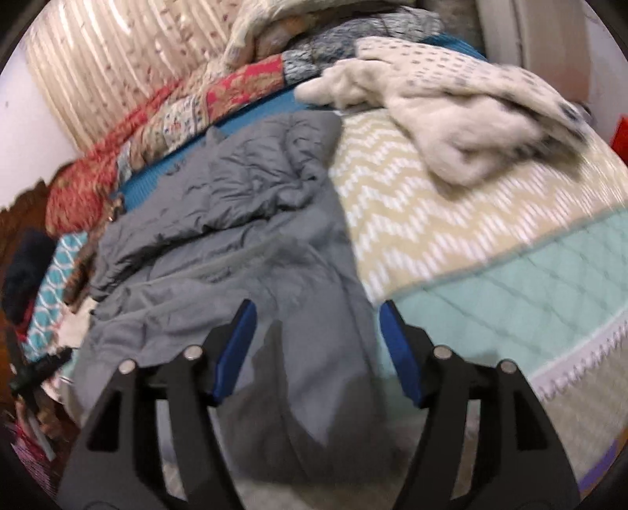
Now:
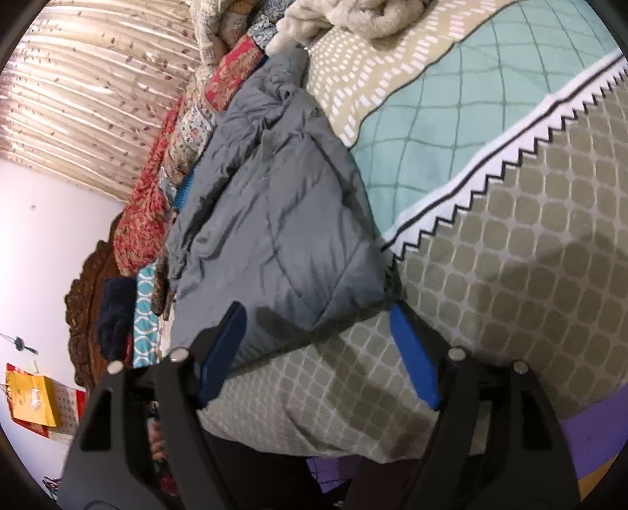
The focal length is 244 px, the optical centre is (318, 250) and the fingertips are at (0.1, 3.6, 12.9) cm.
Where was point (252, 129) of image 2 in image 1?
[250, 190]
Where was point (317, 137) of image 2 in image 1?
[345, 278]
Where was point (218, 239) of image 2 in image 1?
[177, 319]
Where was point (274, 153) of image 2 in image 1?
[285, 265]
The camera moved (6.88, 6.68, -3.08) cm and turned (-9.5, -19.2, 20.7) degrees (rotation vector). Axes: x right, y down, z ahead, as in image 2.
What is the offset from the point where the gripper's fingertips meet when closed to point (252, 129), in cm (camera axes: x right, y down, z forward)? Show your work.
Same point in image 1: (250, 190)
Lens distortion: too large to triangulate
Estimated depth: about 26.5 cm
Right of the camera: about -8.0 cm
Down from the camera: about -14.9 cm
From the fingertips = (right, down, depth) - fingertips = (-8.0, -14.9, 26.5) - (0.1, 3.6, 12.9) = (-8.1, -18.5, 13.6) cm
Between the fingers? no
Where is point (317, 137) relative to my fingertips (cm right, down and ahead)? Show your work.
Same point in image 1: (345, 278)
Lens distortion: small
With the camera's turn undone = (345, 278) rotated by (9.5, 19.2, -20.7) degrees = (434, 210)
Parallax in x = 434 - 317 = 117 px
Pixels from centre = 434 - 318 = 116 px
Depth = (focal length * move right - pixels from centre * move ahead) / parallax = (244 * 6.88 - 116 * (-3.08)) / 117 = (1678.72 - (-357.28)) / 117 = 2036 / 117 = 17.4 cm
Right of the camera: about 0.0 cm
Down from the camera: about -8.8 cm
From the fingertips = (right, down, depth) - fingertips = (0.0, -8.8, 17.4) - (0.1, 3.6, 12.9) = (-0.1, -12.4, 4.5) cm
Between the fingers? no
